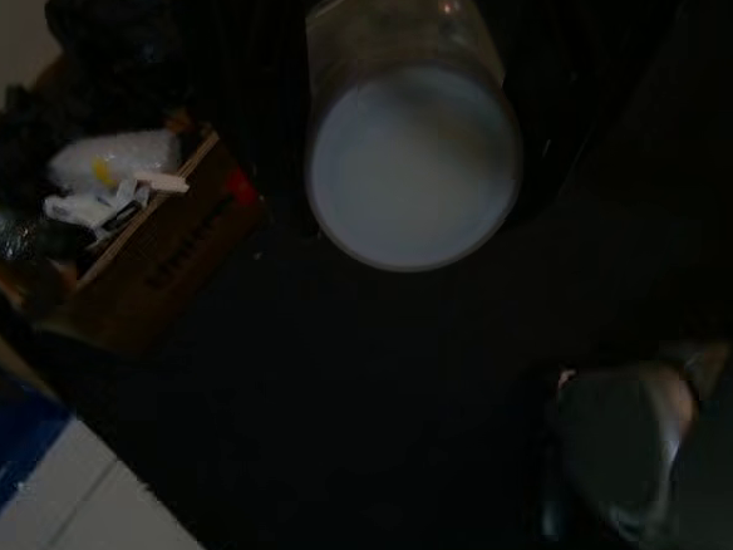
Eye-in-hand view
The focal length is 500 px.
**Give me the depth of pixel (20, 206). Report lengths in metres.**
approx. 0.437 meters

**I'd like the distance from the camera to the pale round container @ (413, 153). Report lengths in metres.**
approx. 0.078 meters

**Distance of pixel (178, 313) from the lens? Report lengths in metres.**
approx. 0.449 meters

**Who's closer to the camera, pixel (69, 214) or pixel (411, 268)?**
pixel (411, 268)

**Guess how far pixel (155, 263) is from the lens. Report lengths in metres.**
approx. 0.403 meters

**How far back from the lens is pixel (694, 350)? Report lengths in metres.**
approx. 0.253 meters

